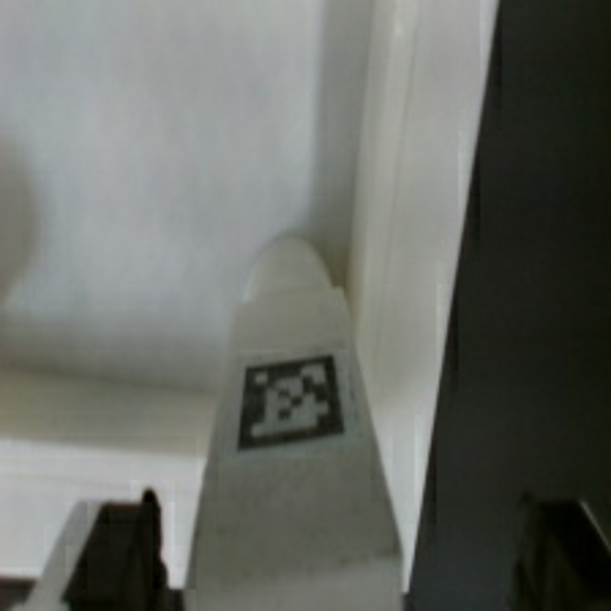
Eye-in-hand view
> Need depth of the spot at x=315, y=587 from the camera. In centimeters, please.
6.1 centimeters
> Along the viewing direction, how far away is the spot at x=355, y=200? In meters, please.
0.143 meters
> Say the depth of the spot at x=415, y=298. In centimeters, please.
12.6 centimeters
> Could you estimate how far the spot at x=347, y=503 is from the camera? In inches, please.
2.7 inches
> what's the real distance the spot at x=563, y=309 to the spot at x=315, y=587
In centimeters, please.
14.0 centimeters
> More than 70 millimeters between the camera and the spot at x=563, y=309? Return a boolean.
true
